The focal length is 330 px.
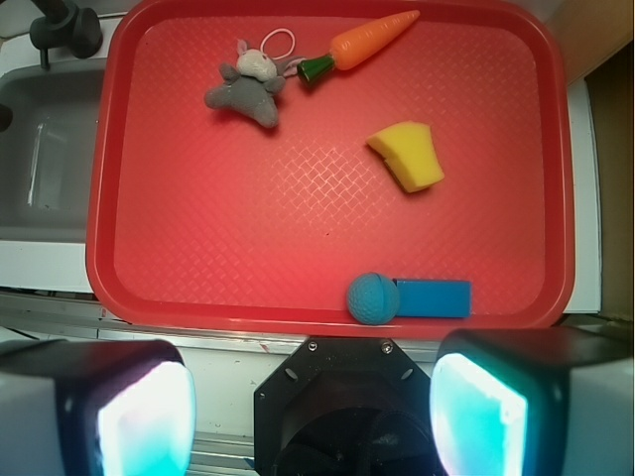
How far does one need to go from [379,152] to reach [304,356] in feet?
0.594

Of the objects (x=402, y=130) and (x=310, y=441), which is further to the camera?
(x=402, y=130)

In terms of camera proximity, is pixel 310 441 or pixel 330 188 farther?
pixel 330 188

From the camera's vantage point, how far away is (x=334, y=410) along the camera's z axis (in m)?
0.200

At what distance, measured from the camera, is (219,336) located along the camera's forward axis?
0.282 meters

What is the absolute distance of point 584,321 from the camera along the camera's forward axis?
27.9 cm

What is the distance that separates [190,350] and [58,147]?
0.754 ft

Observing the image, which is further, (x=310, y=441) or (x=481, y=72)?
(x=481, y=72)

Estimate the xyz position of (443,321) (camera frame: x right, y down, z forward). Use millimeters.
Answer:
(116, 65, 265)

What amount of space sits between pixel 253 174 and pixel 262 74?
80 millimetres

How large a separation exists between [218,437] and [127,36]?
373 mm

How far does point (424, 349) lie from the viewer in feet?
0.898

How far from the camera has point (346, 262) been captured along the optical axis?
0.279 meters

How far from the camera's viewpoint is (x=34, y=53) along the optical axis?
0.988 ft

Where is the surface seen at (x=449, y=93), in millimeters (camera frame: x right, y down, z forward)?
(133, -134, 285)

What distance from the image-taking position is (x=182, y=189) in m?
0.285

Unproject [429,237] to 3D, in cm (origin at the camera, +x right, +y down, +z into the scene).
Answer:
(10.9, -0.5, 27.9)

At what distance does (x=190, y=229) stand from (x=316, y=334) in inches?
5.50

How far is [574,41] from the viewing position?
0.251 meters

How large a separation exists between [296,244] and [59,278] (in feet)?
0.724

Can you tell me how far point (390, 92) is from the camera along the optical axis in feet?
0.939
